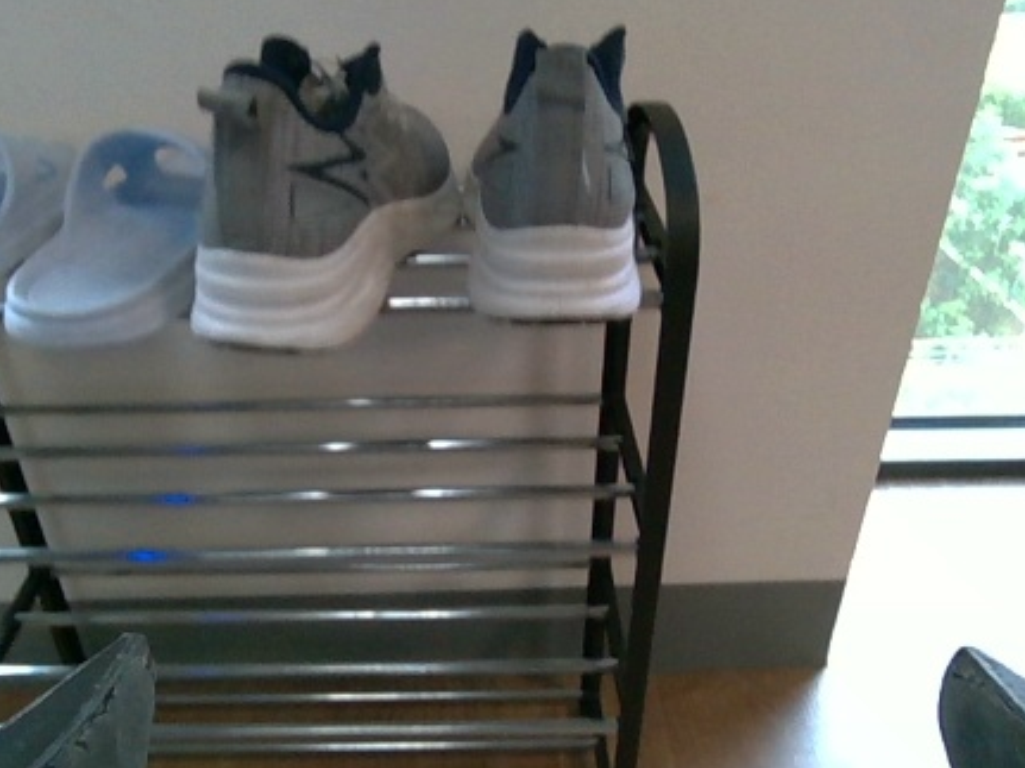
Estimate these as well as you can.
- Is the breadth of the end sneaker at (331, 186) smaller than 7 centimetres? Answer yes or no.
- no
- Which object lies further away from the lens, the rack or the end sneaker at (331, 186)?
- the rack
